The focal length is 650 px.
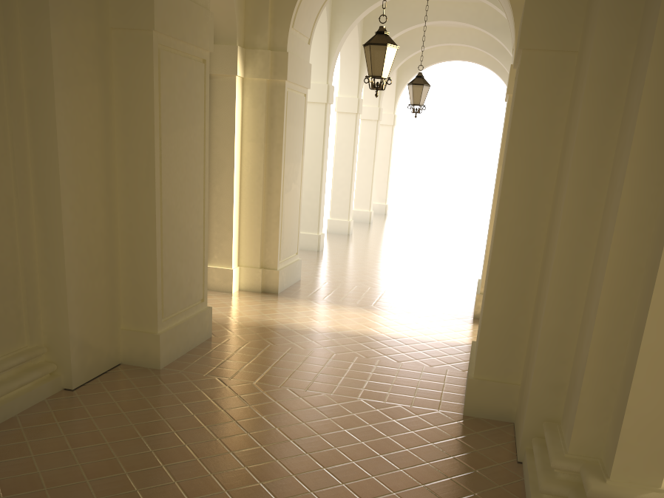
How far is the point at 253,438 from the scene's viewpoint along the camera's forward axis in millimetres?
5800

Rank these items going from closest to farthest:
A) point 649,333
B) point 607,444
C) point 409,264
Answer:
point 649,333 → point 607,444 → point 409,264

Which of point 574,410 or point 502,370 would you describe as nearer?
point 574,410

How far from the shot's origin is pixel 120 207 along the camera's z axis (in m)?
7.33

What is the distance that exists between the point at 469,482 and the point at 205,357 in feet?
12.9

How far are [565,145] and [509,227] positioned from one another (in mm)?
909

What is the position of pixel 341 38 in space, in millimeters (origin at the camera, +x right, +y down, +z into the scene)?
(227, -4839, 16231)

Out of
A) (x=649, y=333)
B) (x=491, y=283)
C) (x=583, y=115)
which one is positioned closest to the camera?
(x=649, y=333)

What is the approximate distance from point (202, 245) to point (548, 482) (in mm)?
5345

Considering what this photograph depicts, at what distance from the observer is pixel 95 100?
22.4ft

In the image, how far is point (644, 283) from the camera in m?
4.46

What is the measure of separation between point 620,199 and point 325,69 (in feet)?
41.4

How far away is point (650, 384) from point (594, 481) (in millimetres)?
803

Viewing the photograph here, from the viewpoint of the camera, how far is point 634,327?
14.8 ft

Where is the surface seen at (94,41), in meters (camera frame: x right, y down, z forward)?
(-2.30, -1.97, 6.79)

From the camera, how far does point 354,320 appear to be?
10323 mm

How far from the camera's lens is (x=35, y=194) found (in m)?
6.41

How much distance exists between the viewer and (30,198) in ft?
21.0

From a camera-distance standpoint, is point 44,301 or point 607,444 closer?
point 607,444

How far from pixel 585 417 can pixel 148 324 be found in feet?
16.0

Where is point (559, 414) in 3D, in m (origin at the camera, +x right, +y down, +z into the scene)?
(2.01, 1.45, 5.52)

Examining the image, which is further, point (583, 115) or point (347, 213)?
point (347, 213)

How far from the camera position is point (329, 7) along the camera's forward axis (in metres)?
16.0
